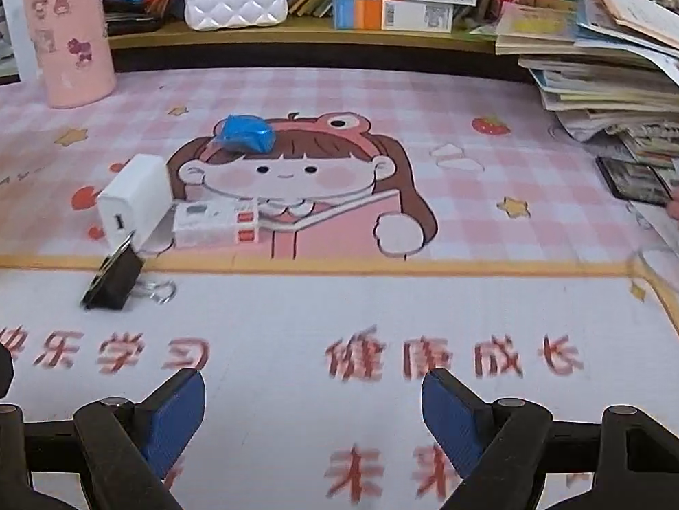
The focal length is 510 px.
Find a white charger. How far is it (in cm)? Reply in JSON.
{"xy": [133, 205], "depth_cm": 29.6}
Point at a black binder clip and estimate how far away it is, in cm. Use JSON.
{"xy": [116, 273], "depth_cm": 27.8}
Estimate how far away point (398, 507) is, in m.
0.191
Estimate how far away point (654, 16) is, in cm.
40.0
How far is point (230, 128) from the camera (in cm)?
39.9
